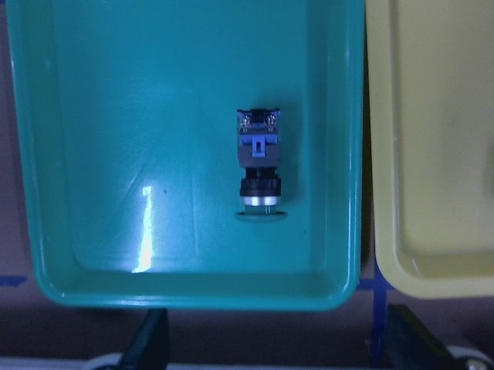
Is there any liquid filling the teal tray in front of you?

No, there is no liquid filling the teal tray.

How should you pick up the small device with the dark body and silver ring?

Grip its body gently from both sides

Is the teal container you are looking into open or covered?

Open at the top

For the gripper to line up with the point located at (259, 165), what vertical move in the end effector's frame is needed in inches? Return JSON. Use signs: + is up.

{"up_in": 2.4}

